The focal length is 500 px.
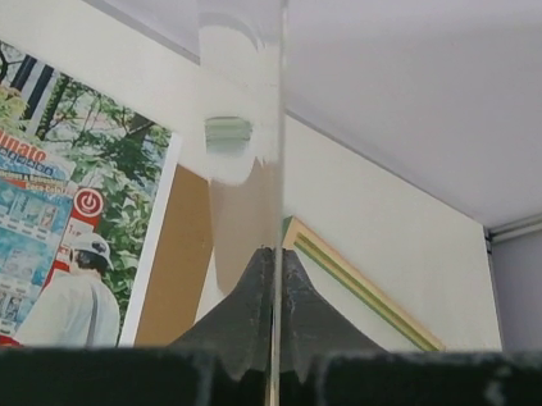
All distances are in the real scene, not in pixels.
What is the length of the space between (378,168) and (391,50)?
244 millimetres

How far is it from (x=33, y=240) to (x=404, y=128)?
518 mm

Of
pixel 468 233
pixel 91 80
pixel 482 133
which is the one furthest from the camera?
pixel 468 233

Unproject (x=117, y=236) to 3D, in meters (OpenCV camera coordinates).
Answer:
(-0.145, 0.032, 0.478)

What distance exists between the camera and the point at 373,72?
0.631m

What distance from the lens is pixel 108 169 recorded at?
493mm

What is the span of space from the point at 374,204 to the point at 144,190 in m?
0.381

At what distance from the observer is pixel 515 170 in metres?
0.808

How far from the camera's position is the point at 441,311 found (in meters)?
0.784

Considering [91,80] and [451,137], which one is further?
[451,137]

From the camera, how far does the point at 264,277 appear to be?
0.389ft

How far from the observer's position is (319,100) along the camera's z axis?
683 millimetres

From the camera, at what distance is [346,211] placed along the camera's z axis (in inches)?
28.02

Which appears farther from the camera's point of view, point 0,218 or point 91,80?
point 91,80

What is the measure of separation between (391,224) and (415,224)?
2.76 inches

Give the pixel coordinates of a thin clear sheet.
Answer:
(282, 82)

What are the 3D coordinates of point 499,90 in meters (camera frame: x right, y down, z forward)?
(0.300, -0.148, 0.647)

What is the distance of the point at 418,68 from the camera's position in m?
0.620
